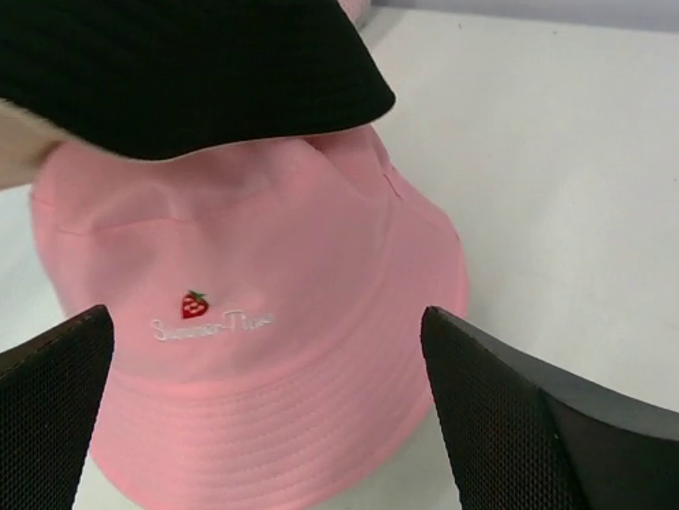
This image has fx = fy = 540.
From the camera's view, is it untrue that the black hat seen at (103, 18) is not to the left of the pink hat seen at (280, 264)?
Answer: Yes
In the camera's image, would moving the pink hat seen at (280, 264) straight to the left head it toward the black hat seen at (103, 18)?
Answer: Yes
